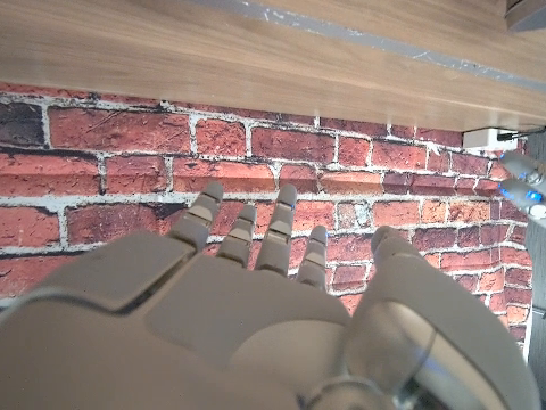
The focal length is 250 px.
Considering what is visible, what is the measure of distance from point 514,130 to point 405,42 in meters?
0.69

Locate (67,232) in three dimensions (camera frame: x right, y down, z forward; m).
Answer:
(-0.312, 0.041, 0.431)

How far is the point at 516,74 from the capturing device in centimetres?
31.3

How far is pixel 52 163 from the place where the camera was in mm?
416

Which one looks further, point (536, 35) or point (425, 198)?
point (425, 198)

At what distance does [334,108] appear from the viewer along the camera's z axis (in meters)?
0.47

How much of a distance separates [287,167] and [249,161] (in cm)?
7.6

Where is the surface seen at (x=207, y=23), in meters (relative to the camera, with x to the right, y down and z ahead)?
(-0.055, -0.147, 0.236)

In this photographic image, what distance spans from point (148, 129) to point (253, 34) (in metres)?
0.26

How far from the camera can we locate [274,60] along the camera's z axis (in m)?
0.30

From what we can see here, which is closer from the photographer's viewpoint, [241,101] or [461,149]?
[241,101]

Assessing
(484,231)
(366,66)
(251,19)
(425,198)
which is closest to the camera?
(251,19)

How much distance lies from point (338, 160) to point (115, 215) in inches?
16.77

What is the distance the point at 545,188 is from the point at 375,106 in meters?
0.31

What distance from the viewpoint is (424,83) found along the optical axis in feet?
1.15

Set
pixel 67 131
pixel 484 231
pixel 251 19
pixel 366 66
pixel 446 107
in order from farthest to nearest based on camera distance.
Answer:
pixel 484 231 > pixel 446 107 > pixel 67 131 > pixel 366 66 > pixel 251 19

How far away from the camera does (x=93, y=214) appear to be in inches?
17.15

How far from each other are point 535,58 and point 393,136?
328 mm

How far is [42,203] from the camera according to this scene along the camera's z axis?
1.380 ft

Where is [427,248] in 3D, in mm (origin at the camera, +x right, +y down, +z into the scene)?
(432, 113, 653)

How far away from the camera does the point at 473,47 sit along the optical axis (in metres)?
0.26

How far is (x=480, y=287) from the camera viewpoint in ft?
2.39

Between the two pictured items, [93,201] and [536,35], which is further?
[93,201]
